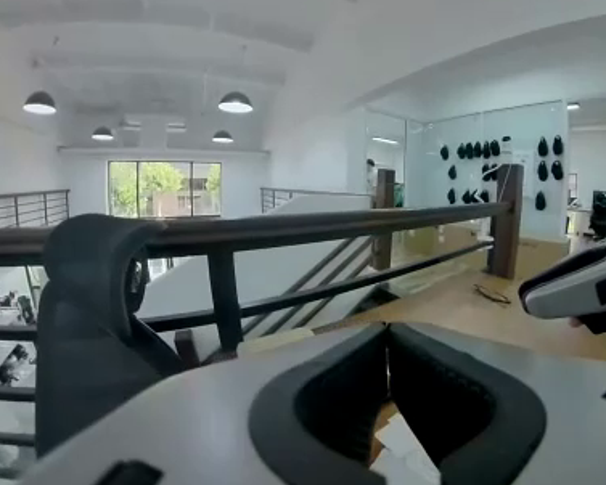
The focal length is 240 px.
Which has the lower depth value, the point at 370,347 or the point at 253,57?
The point at 370,347
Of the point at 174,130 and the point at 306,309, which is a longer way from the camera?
The point at 174,130
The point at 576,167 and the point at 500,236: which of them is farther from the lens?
The point at 576,167
